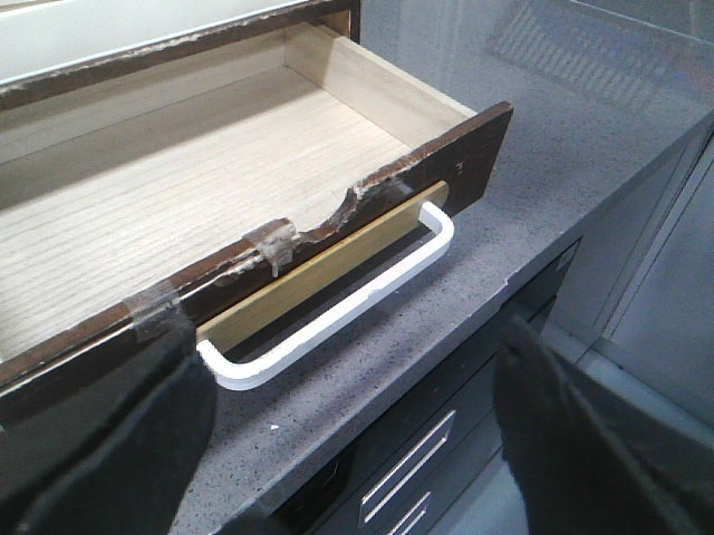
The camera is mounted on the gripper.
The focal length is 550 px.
The point at (678, 236) appears at a camera distance of 97.0 centimetres.
The point at (463, 283) lies at a distance from the point at (228, 268) of about 28.6 centimetres.
Of the point at (444, 33) and the point at (228, 268), the one sitting further away is the point at (444, 33).
